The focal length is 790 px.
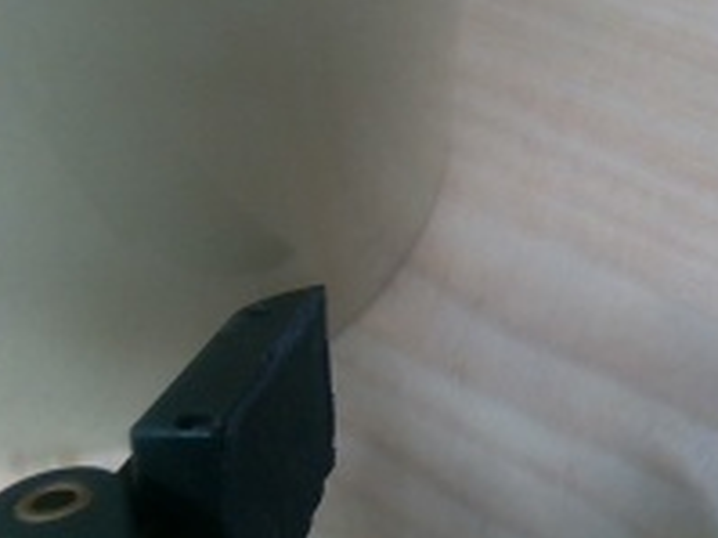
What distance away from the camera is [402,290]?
13.3 cm

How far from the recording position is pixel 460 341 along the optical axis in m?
0.128

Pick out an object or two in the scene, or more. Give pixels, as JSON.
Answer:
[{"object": "cream round container", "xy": [48, 113]}]

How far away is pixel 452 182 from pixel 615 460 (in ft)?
0.192

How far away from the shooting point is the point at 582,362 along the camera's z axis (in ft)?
0.406

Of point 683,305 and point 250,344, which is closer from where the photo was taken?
point 250,344

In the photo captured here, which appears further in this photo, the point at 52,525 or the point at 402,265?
the point at 402,265

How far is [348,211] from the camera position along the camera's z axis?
0.323 feet

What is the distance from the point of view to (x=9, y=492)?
69mm

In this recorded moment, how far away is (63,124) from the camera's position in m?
0.076

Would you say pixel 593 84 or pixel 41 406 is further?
pixel 593 84

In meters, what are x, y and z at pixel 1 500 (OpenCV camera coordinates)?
(-0.029, 0.019, 0.068)

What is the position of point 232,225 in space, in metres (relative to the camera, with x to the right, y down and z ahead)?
(-0.014, -0.005, 0.097)

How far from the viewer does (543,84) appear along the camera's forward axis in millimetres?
157

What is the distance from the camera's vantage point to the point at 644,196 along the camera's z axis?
0.462ft

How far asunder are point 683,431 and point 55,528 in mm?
91

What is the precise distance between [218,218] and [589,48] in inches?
4.00

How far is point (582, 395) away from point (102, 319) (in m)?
0.071
